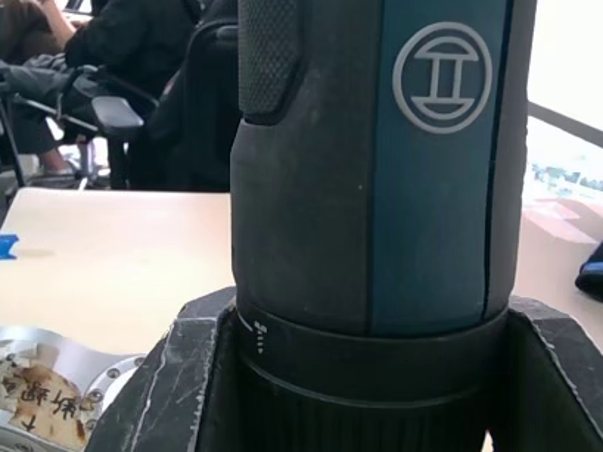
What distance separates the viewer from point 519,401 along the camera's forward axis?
2.98 inches

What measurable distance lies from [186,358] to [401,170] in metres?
0.034

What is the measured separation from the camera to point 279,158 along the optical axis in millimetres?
68

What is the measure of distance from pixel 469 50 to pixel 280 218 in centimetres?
2.8

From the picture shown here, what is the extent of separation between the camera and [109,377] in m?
0.231

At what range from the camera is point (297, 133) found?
6.7 centimetres

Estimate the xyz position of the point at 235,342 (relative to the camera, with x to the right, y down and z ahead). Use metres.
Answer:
(-0.009, 0.016, 0.080)

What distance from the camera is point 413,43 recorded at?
0.062 metres

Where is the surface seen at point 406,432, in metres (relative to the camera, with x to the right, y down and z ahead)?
(0.013, 0.026, 0.072)

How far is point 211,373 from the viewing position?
0.068 m

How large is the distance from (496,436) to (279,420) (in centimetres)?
3.4

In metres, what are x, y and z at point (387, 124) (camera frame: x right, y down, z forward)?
(0.009, -0.011, 0.063)

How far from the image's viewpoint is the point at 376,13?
2.41 inches

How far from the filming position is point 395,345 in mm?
69

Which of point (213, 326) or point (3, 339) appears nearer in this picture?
point (213, 326)

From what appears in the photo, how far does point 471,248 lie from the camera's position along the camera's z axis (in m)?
0.068

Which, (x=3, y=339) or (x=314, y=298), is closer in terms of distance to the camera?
(x=314, y=298)

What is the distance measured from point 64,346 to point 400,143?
0.675 ft

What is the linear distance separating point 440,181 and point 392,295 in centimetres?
1.4

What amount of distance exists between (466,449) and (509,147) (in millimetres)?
41
